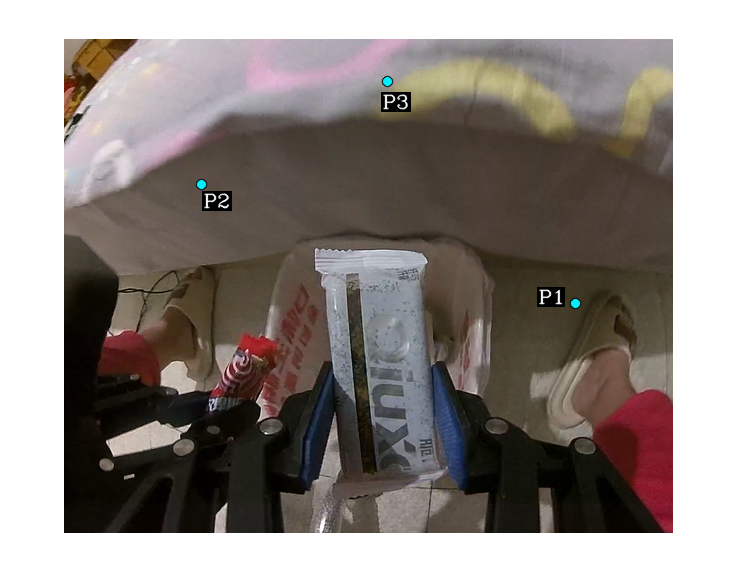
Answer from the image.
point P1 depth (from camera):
0.444 m
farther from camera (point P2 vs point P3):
Point P2
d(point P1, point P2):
0.559 m
